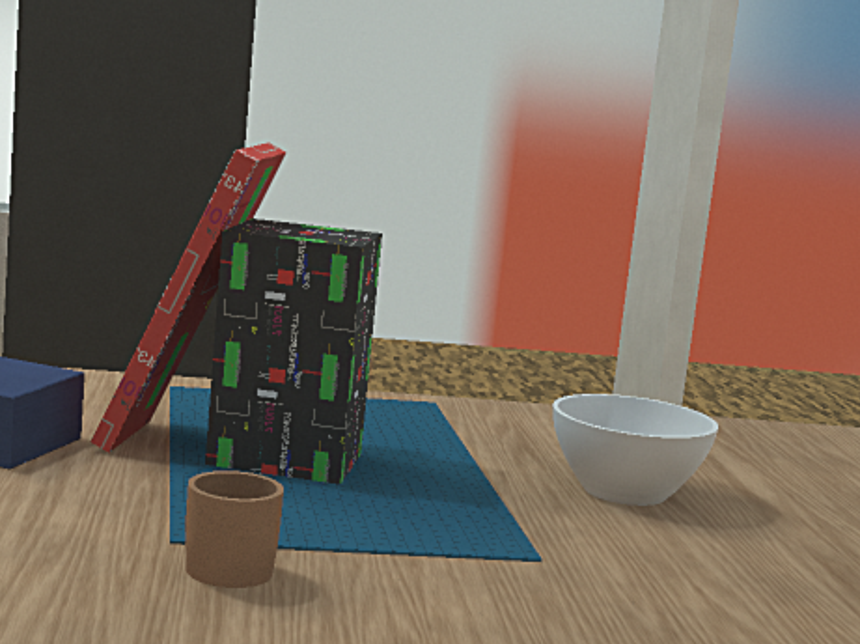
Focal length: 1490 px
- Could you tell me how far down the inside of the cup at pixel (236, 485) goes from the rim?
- Approximately 0.045 m.
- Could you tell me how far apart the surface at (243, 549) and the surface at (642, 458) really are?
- Approximately 0.302 m.
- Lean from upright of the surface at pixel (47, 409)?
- Approximately 0 degrees.
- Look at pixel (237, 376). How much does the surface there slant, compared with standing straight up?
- Approximately 0 degrees.
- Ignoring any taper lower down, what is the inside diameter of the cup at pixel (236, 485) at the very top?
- Approximately 0.044 m.
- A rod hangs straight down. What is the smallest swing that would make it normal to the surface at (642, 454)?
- Approximately 74 degrees.
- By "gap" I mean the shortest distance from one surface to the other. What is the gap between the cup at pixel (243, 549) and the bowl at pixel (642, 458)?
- Approximately 0.248 m.
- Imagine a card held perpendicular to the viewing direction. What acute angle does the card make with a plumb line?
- Approximately 11 degrees.
